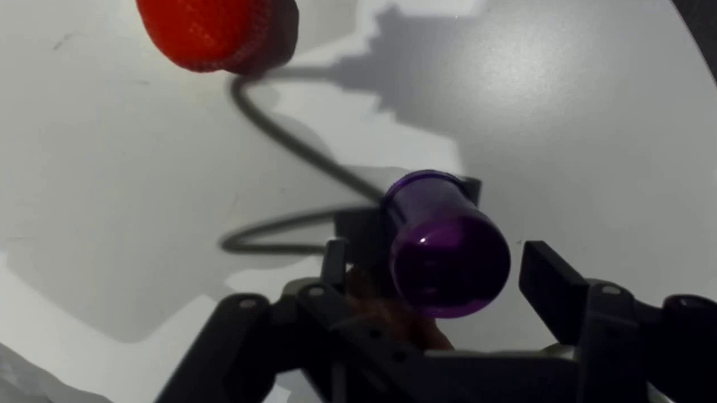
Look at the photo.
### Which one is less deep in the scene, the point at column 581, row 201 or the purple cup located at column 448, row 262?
The purple cup located at column 448, row 262.

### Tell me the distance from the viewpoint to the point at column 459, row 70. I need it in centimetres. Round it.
Roughly 18 cm.

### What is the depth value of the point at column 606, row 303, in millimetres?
Roughly 114 mm.

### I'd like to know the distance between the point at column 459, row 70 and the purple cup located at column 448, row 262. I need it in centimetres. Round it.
roughly 9 cm

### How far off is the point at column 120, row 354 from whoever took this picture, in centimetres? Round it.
Approximately 24 cm.

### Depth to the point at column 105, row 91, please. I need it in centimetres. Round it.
It's 18 cm away.

